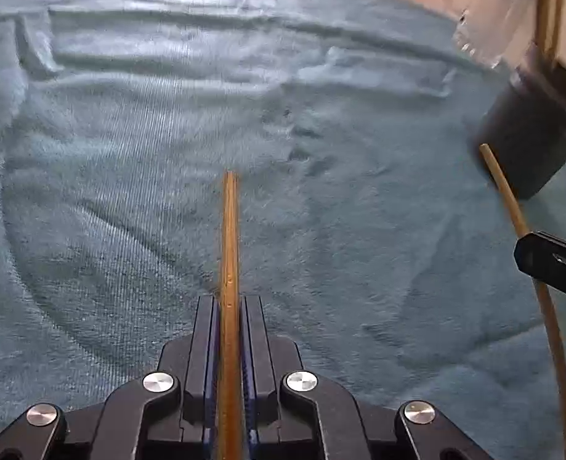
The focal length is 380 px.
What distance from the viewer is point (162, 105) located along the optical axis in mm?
206

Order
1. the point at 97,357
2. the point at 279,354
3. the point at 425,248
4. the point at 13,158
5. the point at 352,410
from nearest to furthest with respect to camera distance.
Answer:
the point at 352,410 < the point at 279,354 < the point at 97,357 < the point at 13,158 < the point at 425,248

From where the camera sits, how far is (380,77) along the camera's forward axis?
29.7 centimetres

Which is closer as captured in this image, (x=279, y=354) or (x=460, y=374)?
(x=279, y=354)

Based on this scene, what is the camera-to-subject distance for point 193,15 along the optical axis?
0.925ft

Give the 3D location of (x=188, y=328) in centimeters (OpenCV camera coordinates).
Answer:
(-3.6, 3.9, 14.0)

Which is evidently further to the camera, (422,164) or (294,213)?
(422,164)

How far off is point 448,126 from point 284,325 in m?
0.228

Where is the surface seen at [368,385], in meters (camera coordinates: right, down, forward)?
(0.037, 0.065, 0.147)

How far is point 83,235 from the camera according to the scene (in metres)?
0.148

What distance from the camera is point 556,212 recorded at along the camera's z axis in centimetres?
27.3

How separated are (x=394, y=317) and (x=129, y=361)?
11.7 cm

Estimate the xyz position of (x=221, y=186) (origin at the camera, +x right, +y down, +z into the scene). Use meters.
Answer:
(-0.030, -0.021, 0.185)

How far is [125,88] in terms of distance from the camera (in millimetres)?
207

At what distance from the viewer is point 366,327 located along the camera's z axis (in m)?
0.163

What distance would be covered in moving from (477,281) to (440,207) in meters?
0.052

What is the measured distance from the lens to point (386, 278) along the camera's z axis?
0.181 metres

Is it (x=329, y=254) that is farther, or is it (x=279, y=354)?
(x=329, y=254)

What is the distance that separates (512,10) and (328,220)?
43.9 centimetres

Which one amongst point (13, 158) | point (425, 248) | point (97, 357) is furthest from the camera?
point (425, 248)

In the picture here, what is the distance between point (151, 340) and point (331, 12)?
14.73 inches

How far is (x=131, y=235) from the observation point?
0.509 ft

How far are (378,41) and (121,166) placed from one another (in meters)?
0.294
